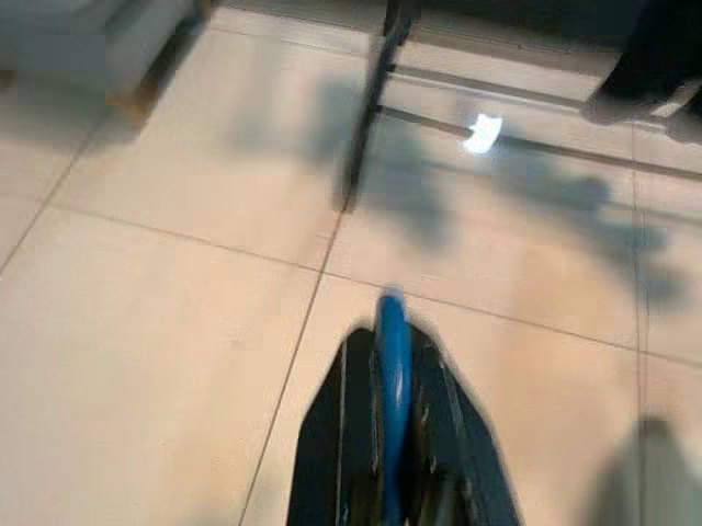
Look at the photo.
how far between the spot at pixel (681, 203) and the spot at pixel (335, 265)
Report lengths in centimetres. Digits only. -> 69
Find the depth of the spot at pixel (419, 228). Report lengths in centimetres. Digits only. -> 81
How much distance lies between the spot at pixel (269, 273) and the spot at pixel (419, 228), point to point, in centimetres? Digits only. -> 28
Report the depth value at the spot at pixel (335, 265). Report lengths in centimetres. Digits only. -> 79
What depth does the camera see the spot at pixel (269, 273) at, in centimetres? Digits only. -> 78
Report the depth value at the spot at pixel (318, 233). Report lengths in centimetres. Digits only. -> 81
